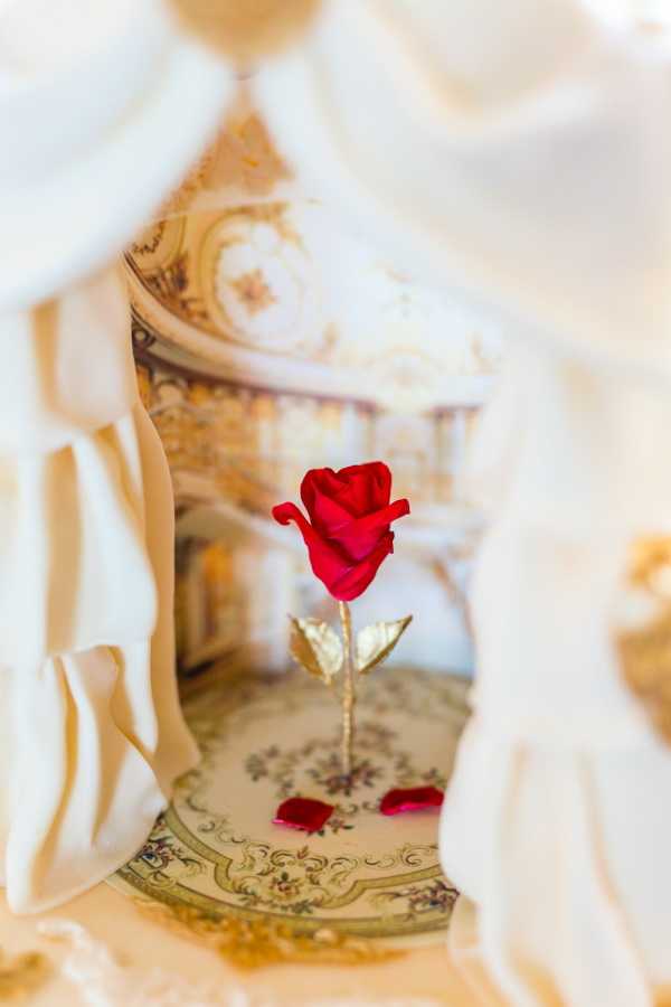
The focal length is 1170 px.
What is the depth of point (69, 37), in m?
0.305
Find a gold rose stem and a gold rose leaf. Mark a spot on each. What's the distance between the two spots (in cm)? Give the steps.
Gold rose stem: at (347, 689), depth ≈ 39.8 cm
Gold rose leaf: at (315, 648), depth ≈ 40.1 cm
Gap across the image ≈ 1.7 cm
Depth gap = 40.1 - 39.8 = 0.3 cm
Distance = √(gap across the image² + depth gap²) = √(1.7² + 0.3²) = 1.7 cm
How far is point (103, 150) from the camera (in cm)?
30.1
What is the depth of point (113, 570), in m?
0.352
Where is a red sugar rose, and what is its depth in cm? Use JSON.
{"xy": [346, 524], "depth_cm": 37.0}
